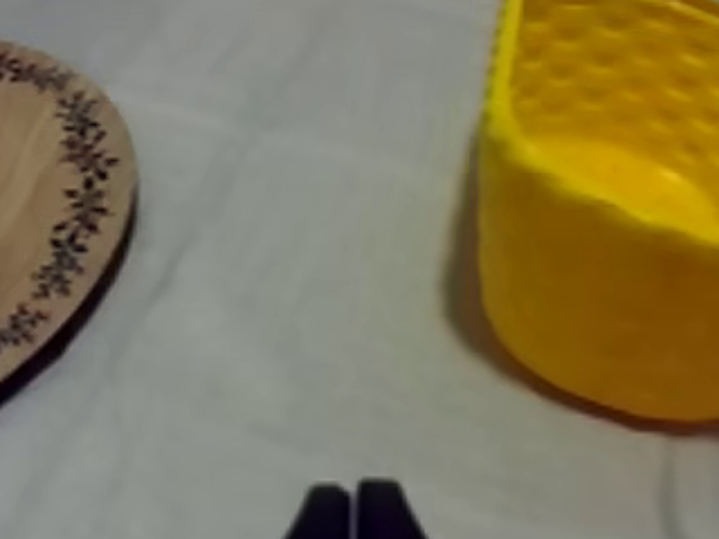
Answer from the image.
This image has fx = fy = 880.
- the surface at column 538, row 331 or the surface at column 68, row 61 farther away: the surface at column 68, row 61
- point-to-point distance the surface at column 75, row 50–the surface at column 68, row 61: 12mm
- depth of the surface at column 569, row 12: 420mm
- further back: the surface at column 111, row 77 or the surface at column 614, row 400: the surface at column 111, row 77
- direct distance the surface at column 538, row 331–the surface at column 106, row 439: 162mm
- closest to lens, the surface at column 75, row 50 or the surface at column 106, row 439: the surface at column 106, row 439
